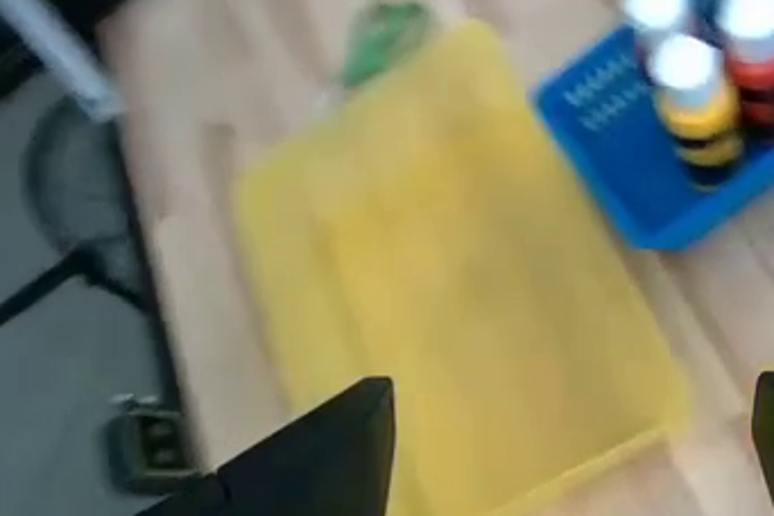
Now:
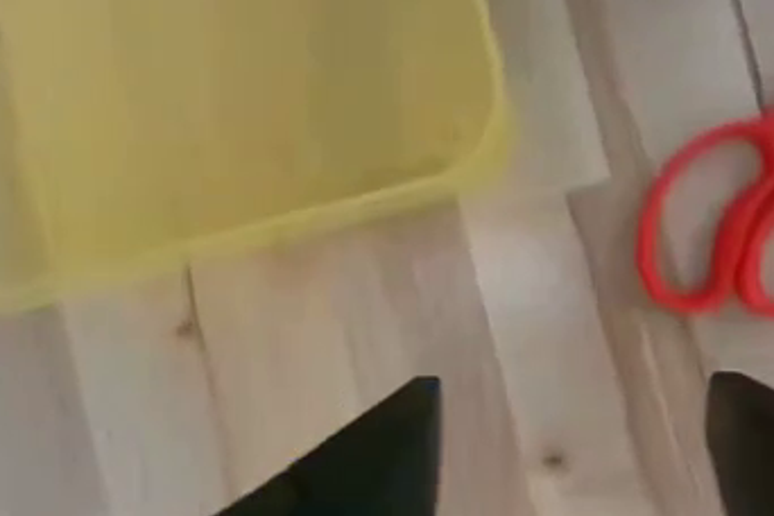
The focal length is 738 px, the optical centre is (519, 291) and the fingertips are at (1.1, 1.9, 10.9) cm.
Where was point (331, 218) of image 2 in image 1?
[598, 466]
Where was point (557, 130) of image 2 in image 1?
[710, 386]
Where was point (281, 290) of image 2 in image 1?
[575, 515]
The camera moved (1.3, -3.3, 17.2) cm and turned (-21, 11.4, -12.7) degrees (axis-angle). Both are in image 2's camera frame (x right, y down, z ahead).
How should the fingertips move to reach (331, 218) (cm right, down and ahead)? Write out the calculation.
Match in image 1: (598, 466)
Lens distortion: small
With the camera's turn undone = (598, 466) rotated by (21, -11.4, 12.7) degrees = (440, 190)
Shift in x = 440 - 331 = 109 px
Pixels from centre = 440 - 519 = -79 px
Depth = (focal length · move right - pixels from centre · move ahead) / shift = (738 · 1.3 - (-79) · 17.2) / 109 = (959.4 - (-1358.8)) / 109 = 2318.2 / 109 = 21.3 cm
Right of the camera = (x - centre x) · depth / focal length = (331 - 519) · 21.3 / 738 = -5.4 cm
Down from the camera = (y - centre y) · depth / focal length = (218 - 291) · 21.3 / 738 = -2.1 cm
Offset = (right, down, depth) - fingertips = (-5.4, -2.1, 21.3) - (1.1, 1.9, 10.9) = (-6.5, -4.0, 10.4) cm
Between the fingers? no
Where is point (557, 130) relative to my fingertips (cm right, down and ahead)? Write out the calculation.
Match in image 1: (710, 386)
Lens distortion: small
With the camera's turn undone = (710, 386) rotated by (21, -11.4, 12.7) degrees = (565, 138)
Shift in x = 565 - 557 = 8 px, too small to triangulate
Depth by eye ≈ 21.1 cm
Right of the camera = (x - centre x) · depth / focal length = (557 - 519) · 21.1 / 738 = 1.1 cm
Down from the camera = (y - centre y) · depth / focal length = (130 - 291) · 21.1 / 738 = -4.6 cm
Offset = (right, down, depth) - fingertips = (1.1, -4.6, 21.1) - (1.1, 1.9, 10.9) = (0.0, -6.5, 10.2) cm
Between the fingers? no
